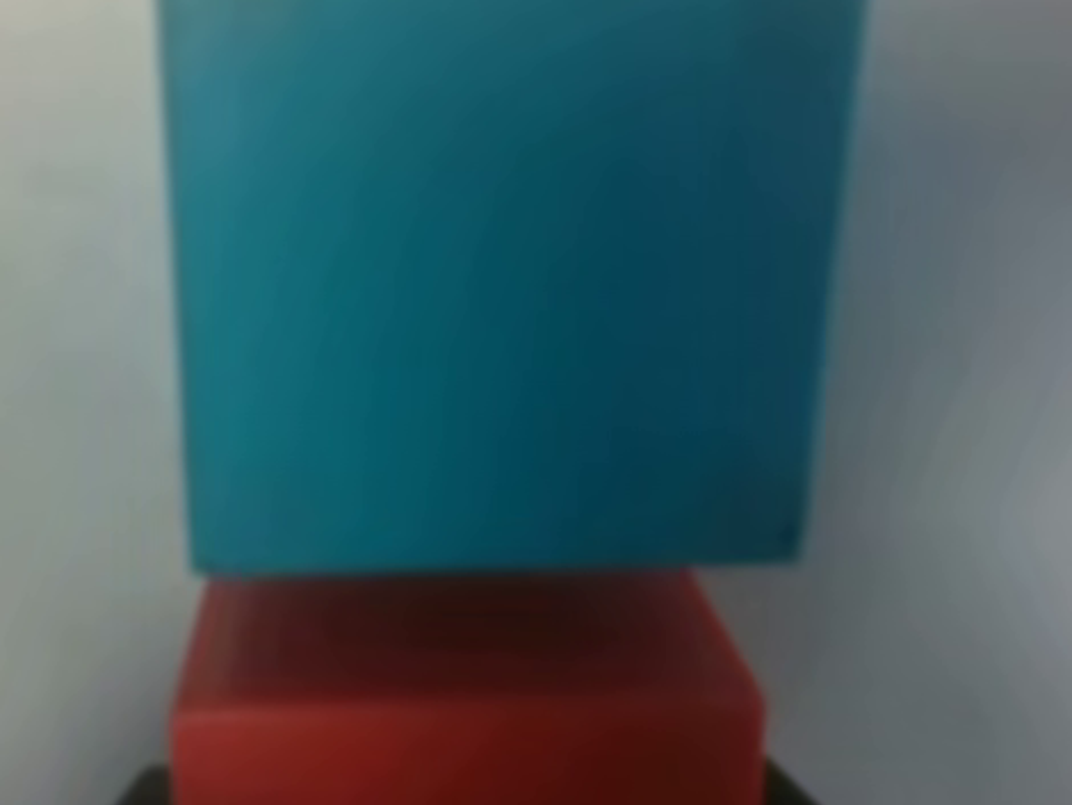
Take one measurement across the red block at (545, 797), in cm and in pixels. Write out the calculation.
Physical size ~ 4.1 cm
Endpoints: (172, 797), (762, 797)
Size in pixels = 762 - 172 = 590 px
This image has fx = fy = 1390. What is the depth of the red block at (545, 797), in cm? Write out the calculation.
Distance from the camera = focal length * physical size / size in pixels = 1390 * 4.1 / 590 = 9.7 cm
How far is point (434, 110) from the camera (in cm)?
8.3
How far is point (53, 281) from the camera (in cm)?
12.9
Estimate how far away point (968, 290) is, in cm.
13.1
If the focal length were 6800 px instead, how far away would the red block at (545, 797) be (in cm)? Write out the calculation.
Distance from the camera = focal length * physical size / size in pixels = 6800 * 4.1 / 590 = 47.3 cm
